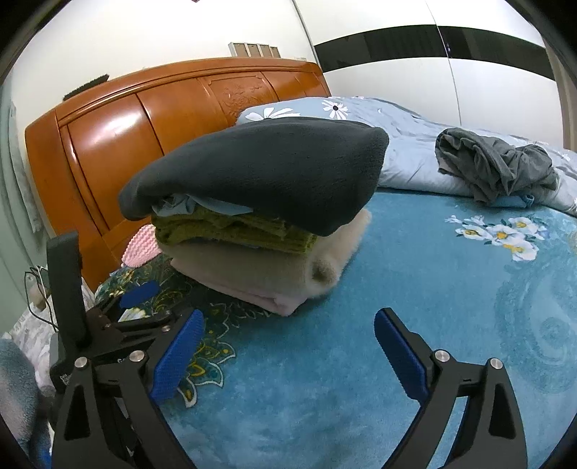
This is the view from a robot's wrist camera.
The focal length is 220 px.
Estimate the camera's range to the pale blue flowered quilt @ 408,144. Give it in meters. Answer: 0.686 meters
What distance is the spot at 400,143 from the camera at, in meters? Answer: 0.723 meters
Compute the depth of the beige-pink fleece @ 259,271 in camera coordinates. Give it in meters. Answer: 0.241 meters
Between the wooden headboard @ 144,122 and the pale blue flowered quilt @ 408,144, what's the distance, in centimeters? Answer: 93.3 centimeters
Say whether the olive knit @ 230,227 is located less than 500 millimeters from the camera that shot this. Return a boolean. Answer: true
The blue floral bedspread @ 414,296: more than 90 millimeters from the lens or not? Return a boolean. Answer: true
